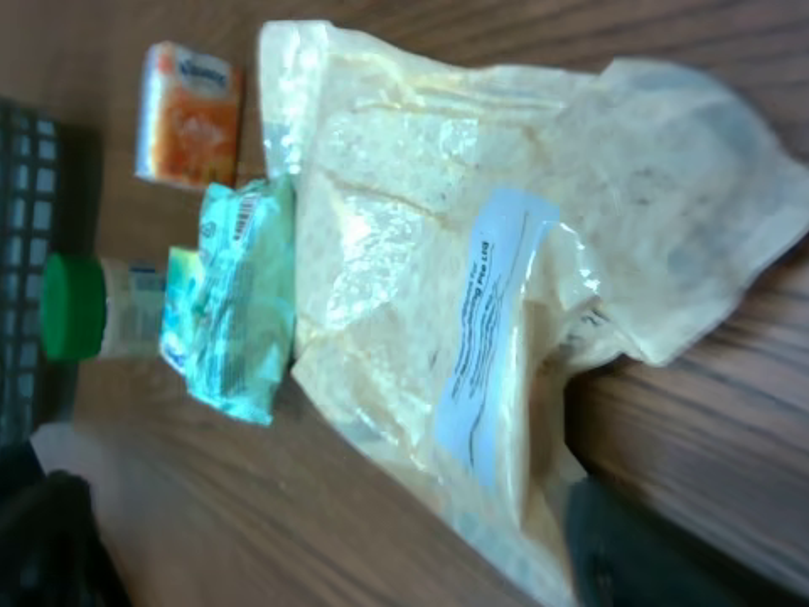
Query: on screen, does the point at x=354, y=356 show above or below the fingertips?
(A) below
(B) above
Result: (B)
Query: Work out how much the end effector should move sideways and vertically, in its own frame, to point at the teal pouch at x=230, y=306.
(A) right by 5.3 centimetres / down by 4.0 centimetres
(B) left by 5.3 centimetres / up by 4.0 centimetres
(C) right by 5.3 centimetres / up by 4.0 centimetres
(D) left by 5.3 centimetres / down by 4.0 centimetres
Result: (D)
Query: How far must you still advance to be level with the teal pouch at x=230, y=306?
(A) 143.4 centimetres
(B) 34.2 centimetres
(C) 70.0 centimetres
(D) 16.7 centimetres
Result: (D)
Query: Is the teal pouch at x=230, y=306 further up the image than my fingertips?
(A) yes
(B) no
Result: (A)
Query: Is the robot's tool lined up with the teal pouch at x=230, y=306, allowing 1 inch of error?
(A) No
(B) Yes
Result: (A)
